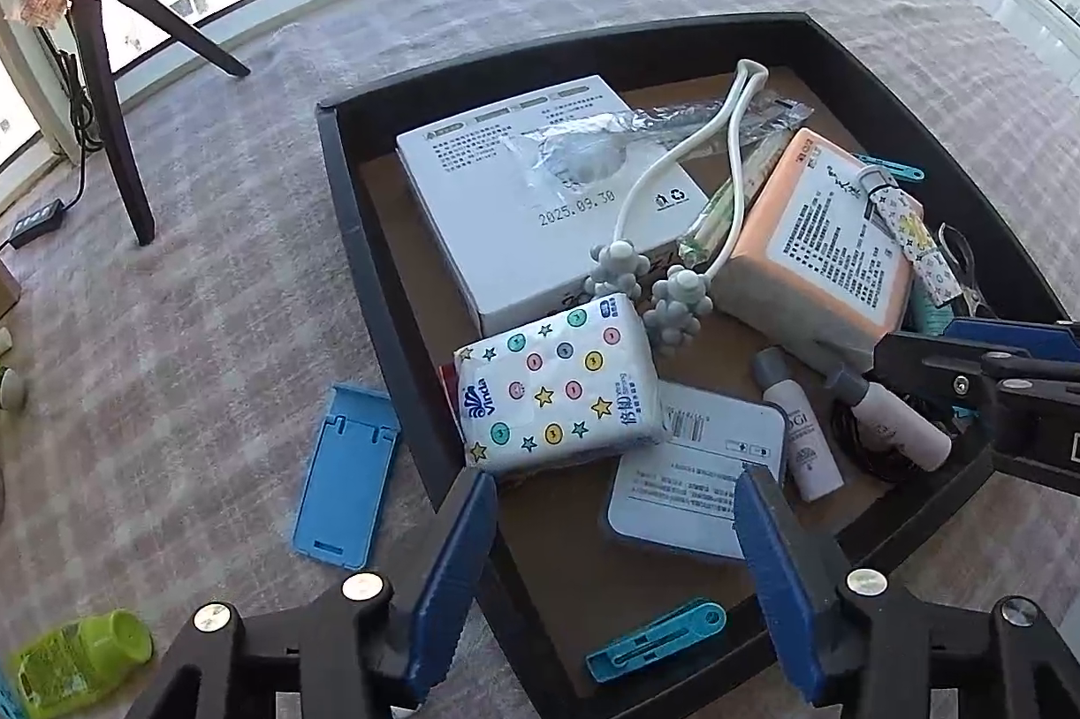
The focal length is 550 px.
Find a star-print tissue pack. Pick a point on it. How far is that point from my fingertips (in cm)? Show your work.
Where the fingertips would meet: pixel (617, 477), depth: about 13.1 cm
Star-print tissue pack: pixel (561, 387), depth: about 18.6 cm
Ahead = object depth - fingertip depth = 18.6 - 13.1 = 5.5 cm
Right of the fingertips: about -1.9 cm
Down from the fingertips: about -1.7 cm
Distance = sqrt(ahead^2 + right^2 + down^2) = sqrt(5.5^2 + (-1.9)^2 + (-1.7)^2) = 6.1 cm
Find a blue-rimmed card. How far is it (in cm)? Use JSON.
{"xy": [698, 488], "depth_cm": 19.8}
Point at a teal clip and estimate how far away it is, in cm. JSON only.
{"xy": [658, 639], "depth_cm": 17.5}
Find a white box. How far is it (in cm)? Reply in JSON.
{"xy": [504, 197], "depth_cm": 23.0}
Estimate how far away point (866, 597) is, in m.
0.070
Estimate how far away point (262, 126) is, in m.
0.285
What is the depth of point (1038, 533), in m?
0.234
